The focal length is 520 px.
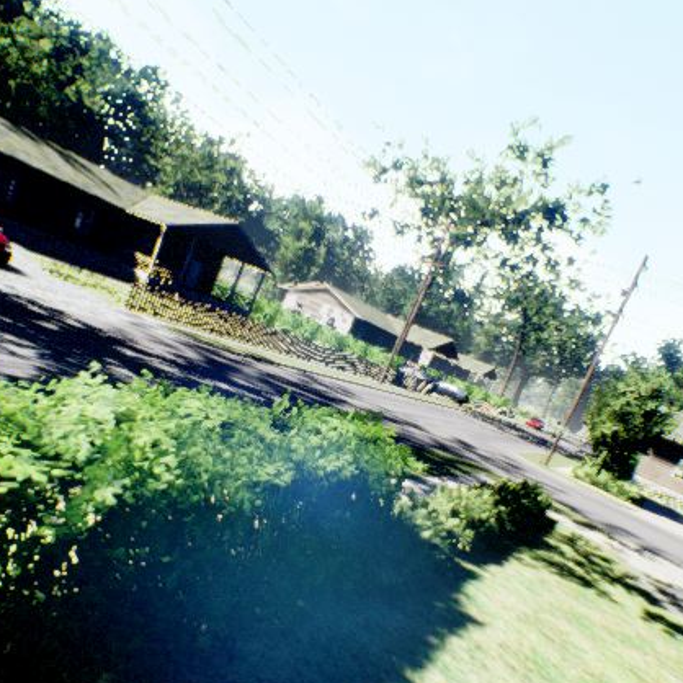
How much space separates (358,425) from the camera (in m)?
6.05

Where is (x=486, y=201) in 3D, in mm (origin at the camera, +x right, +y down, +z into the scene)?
(11491, -10947, 43863)

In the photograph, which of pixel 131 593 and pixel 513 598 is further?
pixel 513 598

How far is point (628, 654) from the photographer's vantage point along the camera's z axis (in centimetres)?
737

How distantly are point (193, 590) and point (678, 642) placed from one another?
9.38 m

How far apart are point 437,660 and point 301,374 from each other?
64.5ft

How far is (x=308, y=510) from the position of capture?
4472mm

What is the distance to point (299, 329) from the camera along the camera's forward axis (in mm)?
47201

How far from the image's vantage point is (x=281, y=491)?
377cm

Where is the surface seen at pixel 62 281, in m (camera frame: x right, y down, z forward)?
(-11.90, -2.47, 22.09)

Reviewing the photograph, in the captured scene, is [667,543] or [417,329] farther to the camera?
[417,329]

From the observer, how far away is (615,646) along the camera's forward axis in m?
7.47

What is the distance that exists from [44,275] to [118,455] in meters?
22.5

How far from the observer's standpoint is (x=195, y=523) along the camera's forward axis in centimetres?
319

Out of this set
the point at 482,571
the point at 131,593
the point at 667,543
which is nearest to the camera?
the point at 131,593

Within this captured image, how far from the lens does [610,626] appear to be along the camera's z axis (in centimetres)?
819

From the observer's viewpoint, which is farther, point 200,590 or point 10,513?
point 200,590

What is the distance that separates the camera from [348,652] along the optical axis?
4615 mm

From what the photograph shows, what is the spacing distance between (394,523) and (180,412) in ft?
10.1

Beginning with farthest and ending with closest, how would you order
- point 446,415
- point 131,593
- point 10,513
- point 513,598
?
point 446,415 > point 513,598 > point 131,593 > point 10,513

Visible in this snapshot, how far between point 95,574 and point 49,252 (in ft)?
119

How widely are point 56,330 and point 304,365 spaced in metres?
16.8

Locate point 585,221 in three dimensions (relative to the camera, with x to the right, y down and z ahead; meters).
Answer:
(17.49, -8.41, 39.59)
